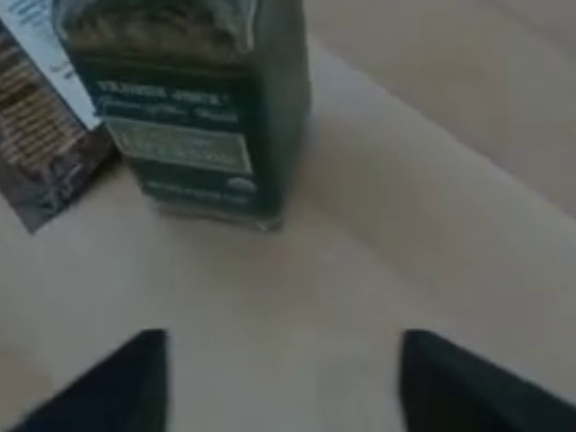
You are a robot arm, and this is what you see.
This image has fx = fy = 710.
At what distance from the camera does the spot at column 211, row 12 appear?
12.9 cm.
How far does the camera sit from the green-topped jar @ column 165, row 14?
12.9 cm.
In this picture, how far from the camera is the spot at column 544, row 86?
21.7 cm.
Next: the spot at column 279, row 123 or the spot at column 141, row 371, which is closer to the camera?
The spot at column 141, row 371.
Need the closer of the spot at column 386, row 248 and the spot at column 71, row 393 to the camera.
The spot at column 71, row 393.
In the actual world, the spot at column 279, row 123 is how far from the green-topped jar @ column 165, row 14?
4.6 cm.
